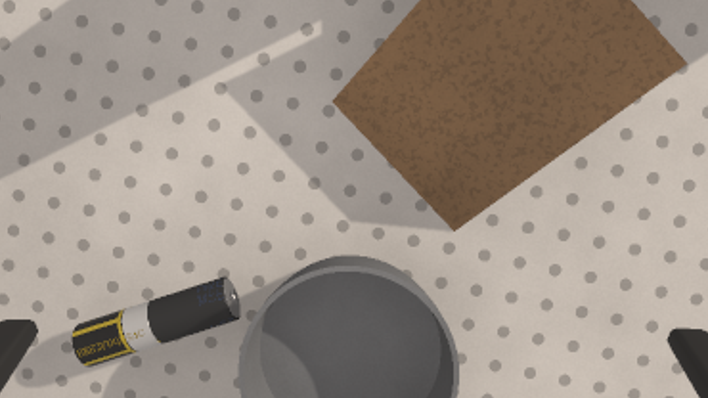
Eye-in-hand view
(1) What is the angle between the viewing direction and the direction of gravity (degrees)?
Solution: 3
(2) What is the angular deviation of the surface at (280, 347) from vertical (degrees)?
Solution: 90
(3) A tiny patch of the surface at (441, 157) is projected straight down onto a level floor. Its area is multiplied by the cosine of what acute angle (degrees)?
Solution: 34
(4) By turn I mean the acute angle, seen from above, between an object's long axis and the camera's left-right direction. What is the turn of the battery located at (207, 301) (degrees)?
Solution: 18
